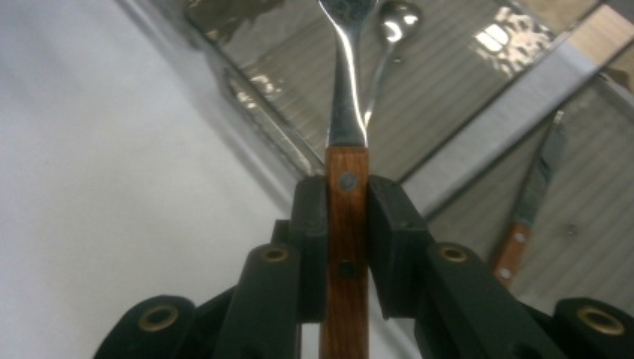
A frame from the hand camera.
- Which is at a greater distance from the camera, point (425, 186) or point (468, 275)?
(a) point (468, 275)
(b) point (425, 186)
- (b) point (425, 186)
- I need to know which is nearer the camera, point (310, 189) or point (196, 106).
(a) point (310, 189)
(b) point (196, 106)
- (a) point (310, 189)
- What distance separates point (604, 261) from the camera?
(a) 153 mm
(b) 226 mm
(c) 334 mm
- (b) 226 mm
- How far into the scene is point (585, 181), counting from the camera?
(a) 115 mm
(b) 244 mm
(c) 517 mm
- (b) 244 mm
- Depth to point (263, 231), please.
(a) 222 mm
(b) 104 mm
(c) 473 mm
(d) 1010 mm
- (a) 222 mm
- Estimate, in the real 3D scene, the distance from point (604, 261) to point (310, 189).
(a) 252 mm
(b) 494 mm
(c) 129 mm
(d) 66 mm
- (a) 252 mm
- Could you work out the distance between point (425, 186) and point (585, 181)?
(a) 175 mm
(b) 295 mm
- (a) 175 mm
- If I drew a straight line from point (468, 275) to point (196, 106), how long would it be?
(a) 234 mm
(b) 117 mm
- (a) 234 mm
